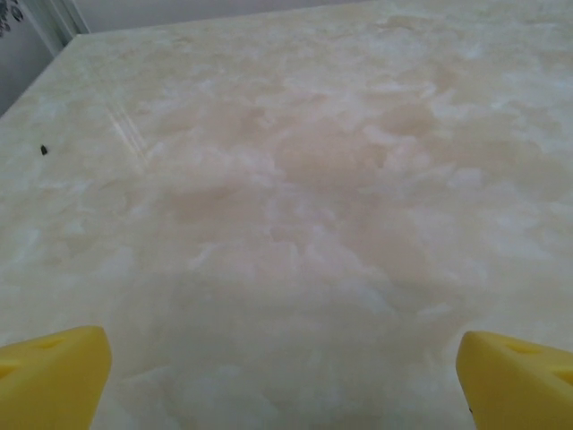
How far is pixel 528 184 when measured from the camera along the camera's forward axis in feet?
0.63

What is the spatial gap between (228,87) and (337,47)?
10.3 centimetres

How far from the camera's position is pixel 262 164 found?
9.04 inches

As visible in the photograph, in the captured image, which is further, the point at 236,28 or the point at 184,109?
the point at 236,28

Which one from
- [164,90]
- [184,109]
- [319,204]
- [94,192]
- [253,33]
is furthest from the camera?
[253,33]

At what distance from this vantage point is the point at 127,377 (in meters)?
0.16

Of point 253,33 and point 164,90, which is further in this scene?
point 253,33

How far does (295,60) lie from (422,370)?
0.26m

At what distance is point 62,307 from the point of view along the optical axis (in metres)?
0.18

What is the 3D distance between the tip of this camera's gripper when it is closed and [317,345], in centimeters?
6.6

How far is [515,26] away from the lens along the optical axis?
292mm

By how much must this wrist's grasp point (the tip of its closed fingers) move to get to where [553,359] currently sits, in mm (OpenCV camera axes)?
(56, -5, -21)

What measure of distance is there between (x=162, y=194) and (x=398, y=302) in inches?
6.07

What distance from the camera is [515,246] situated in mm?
169

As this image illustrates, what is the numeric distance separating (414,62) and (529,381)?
0.27m

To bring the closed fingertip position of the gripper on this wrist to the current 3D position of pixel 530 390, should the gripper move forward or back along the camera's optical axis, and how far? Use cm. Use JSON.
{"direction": "back", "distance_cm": 2.6}

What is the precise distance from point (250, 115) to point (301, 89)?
48 mm

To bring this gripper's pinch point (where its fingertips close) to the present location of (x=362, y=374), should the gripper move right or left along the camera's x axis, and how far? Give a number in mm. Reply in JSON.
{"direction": "right", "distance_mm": 33}

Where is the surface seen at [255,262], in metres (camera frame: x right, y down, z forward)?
(-0.013, 0.023, 0.184)

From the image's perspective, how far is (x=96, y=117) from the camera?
0.966ft

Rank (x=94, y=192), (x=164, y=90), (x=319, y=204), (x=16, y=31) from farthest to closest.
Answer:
(x=16, y=31) → (x=164, y=90) → (x=94, y=192) → (x=319, y=204)

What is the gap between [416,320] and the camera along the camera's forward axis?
6.07 inches

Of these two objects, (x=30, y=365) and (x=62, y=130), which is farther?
(x=62, y=130)

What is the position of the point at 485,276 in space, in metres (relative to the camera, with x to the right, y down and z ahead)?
(0.095, 0.027, 0.162)

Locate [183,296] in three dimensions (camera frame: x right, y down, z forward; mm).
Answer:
(-49, 40, 178)

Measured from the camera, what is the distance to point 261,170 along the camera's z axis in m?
0.23

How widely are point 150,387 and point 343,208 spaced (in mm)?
130
